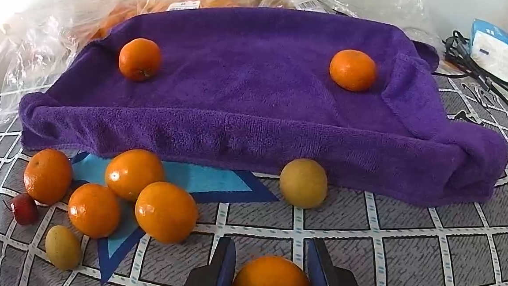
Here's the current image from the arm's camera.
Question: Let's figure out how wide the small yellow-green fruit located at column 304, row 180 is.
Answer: 2.5 cm

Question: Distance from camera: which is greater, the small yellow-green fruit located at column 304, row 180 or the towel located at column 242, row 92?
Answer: the towel

